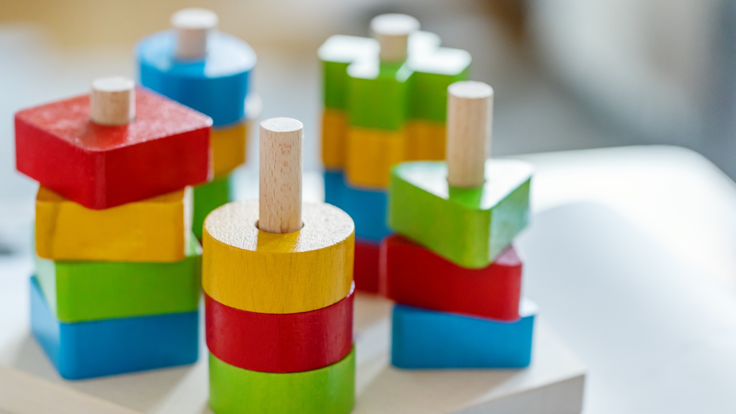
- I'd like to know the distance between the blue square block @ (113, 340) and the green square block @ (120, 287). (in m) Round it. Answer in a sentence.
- From the blue square block @ (113, 340) to the green square block @ (120, 287) it is 0.02 metres.
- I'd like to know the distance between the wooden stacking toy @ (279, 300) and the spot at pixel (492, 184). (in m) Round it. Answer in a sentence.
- From the wooden stacking toy @ (279, 300) to the spot at pixel (492, 184) it is 0.09 metres.
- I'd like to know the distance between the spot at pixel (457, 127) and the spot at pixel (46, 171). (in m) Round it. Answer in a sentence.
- From the spot at pixel (457, 127) to the spot at pixel (46, 171) it is 0.13 metres.
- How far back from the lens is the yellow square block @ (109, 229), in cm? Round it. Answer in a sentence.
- Relative to the camera, the yellow square block @ (109, 229) sits at a depth of 50 centimetres.
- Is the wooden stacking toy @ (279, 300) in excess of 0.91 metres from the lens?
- no
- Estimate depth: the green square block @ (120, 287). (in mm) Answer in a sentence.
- In camera coordinates, the green square block @ (120, 287) has a depth of 512 millimetres.
